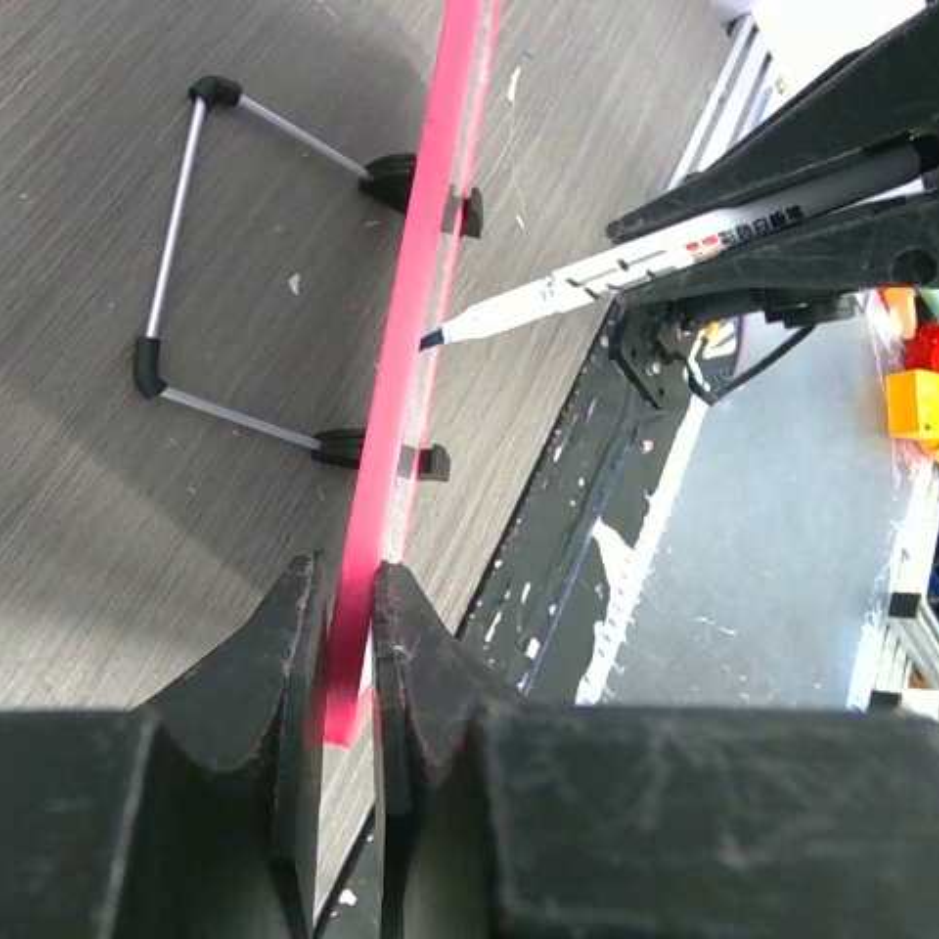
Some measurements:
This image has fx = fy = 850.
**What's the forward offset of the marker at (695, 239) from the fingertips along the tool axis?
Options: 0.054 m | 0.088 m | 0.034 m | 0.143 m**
0.088 m

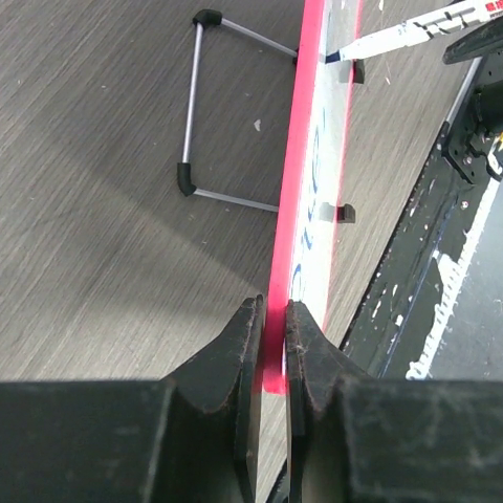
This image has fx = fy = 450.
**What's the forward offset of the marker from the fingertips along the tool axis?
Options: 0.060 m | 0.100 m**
0.100 m

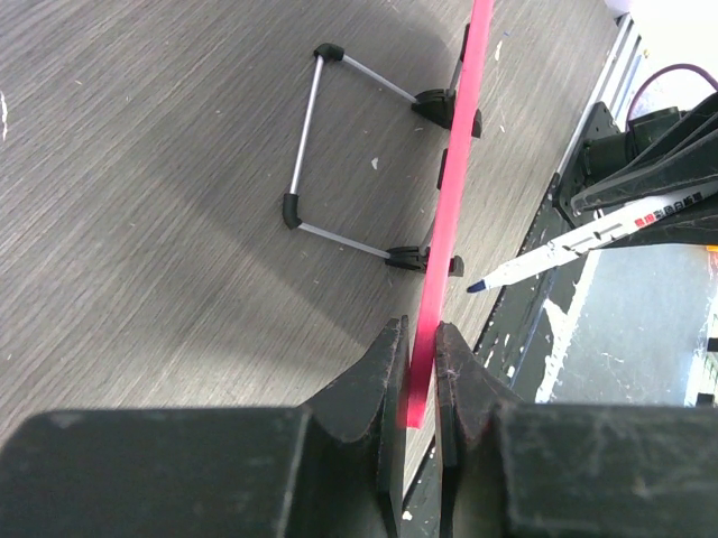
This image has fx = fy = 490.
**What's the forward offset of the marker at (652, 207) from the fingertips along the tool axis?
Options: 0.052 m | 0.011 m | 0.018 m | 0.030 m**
0.052 m

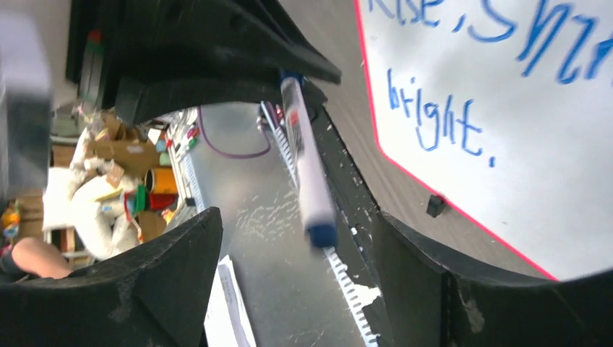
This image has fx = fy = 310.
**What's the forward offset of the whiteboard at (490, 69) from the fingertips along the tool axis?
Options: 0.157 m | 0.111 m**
0.111 m

